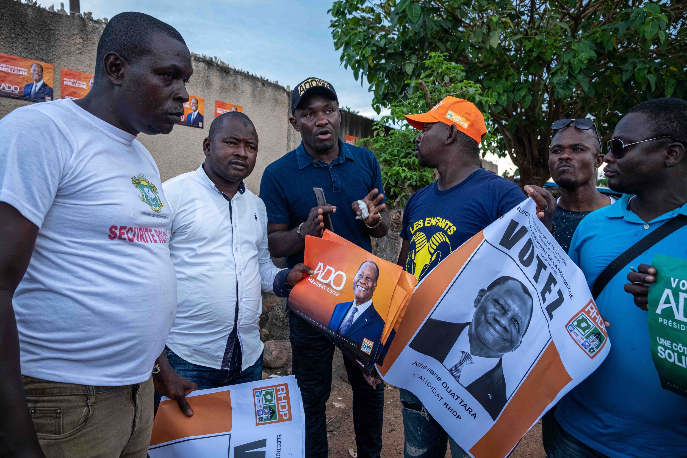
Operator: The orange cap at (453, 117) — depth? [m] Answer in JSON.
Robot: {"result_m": 1.632}
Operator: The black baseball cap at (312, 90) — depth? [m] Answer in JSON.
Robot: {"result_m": 1.751}
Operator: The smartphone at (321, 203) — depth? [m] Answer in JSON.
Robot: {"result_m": 1.514}
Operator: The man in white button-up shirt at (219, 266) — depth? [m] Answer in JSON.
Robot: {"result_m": 1.515}
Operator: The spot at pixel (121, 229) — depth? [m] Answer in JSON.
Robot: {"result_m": 1.030}
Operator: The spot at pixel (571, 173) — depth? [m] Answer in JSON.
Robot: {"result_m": 1.815}
